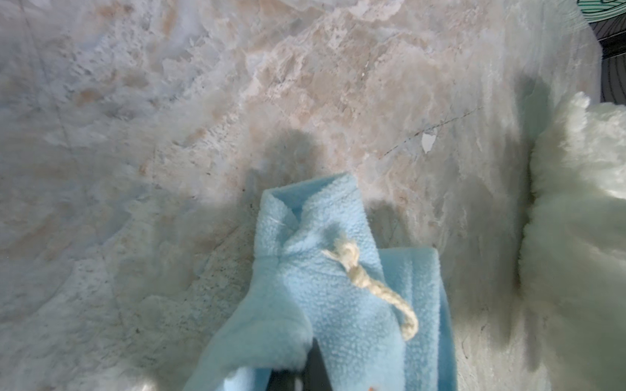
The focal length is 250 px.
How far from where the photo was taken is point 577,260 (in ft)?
0.838

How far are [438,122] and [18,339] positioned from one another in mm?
271

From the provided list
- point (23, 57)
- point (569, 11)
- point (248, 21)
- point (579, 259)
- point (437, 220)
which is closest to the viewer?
point (23, 57)

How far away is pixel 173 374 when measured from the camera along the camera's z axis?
10.3 centimetres

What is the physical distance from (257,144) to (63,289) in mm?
94

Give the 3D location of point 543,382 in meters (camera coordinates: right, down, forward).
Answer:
(0.308, 0.234, 0.358)

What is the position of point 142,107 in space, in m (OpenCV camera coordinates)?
(-0.070, -0.034, 0.100)

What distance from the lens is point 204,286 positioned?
0.366 feet

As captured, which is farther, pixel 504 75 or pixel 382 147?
pixel 504 75

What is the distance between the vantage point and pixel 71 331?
8.4 cm

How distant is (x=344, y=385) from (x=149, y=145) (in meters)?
0.120

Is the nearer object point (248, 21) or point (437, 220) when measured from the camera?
point (248, 21)

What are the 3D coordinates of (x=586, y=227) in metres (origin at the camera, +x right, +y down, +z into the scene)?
(0.257, 0.029, 0.260)

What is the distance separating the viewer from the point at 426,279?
13.4 centimetres

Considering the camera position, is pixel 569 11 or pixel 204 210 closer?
pixel 204 210

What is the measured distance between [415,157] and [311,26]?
4.57 inches

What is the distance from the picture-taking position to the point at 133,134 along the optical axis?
0.320 ft

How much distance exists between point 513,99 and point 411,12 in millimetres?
190

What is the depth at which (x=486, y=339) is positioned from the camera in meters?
0.268

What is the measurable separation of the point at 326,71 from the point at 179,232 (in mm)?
118

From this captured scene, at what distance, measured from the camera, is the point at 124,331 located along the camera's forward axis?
94 millimetres

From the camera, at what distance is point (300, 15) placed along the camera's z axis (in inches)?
5.73

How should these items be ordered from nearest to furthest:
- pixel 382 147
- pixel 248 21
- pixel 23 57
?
1. pixel 23 57
2. pixel 248 21
3. pixel 382 147
